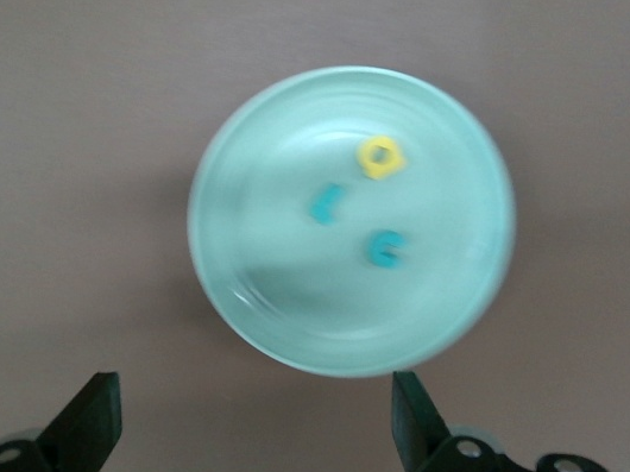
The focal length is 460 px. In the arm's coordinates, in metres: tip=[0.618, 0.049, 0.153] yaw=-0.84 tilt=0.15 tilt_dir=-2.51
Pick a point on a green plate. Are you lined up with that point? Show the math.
Green plate: at (352, 208)
Going straight down, the gripper lands at: (273, 250)
Gap right in the picture ≈ 0.052 m
Gap up in the picture ≈ 0.028 m
Picture right, in the arm's axes = (cos(yaw), sin(yaw)) = (cos(-0.84), sin(-0.84)) = (0.667, -0.745)
Picture up, in the arm's axes = (-sin(yaw), cos(yaw)) = (0.745, 0.667)
Move = gap right * picture right + gap up * picture up = 0.052 * (0.667, -0.745) + 0.028 * (0.745, 0.667) = (0.056, -0.020) m
Goal = tip + move = (0.618, 0.049) + (0.056, -0.020) = (0.674, 0.029) m
Length of the move = sqrt(0.056^2 + (-0.020)^2) = 0.059 m
Lined up (within 0.02 m)? 0.059 >= 0.02, so no
